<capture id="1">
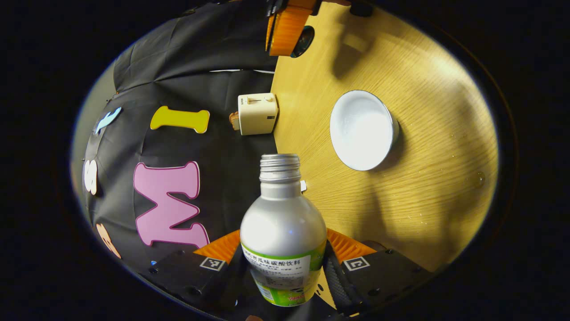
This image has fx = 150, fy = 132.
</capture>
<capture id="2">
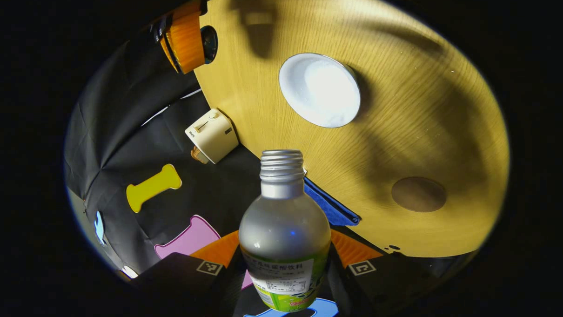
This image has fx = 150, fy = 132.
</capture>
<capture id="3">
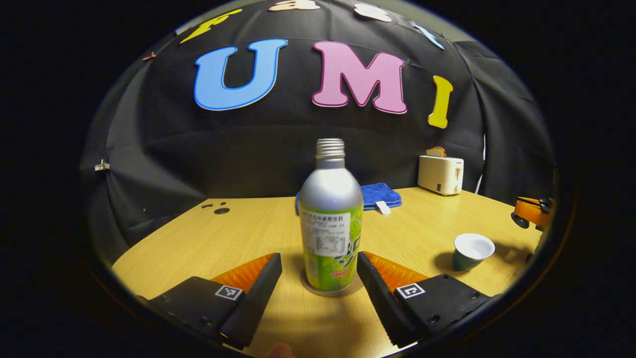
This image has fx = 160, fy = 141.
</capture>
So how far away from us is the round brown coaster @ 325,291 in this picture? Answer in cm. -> 15.1
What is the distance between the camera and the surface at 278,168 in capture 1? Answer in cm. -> 8.6
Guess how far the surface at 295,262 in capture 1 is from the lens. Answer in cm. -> 6.7
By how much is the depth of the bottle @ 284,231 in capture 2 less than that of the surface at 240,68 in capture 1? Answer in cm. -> 49.7
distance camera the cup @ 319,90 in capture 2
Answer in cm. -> 12.5
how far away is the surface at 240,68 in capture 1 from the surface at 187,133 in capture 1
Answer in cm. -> 46.4
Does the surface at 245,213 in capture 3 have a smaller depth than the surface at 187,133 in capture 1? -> Yes.
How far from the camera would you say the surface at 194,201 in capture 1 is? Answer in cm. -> 40.6
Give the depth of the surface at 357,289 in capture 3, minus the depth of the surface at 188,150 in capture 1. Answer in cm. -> -32.5
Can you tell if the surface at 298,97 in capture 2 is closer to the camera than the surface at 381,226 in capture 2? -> Yes.
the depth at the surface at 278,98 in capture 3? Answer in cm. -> 40.4
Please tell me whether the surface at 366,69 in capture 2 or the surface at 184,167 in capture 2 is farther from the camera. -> surface at 184,167 in capture 2
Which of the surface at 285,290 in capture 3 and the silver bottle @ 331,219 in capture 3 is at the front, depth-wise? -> silver bottle @ 331,219 in capture 3
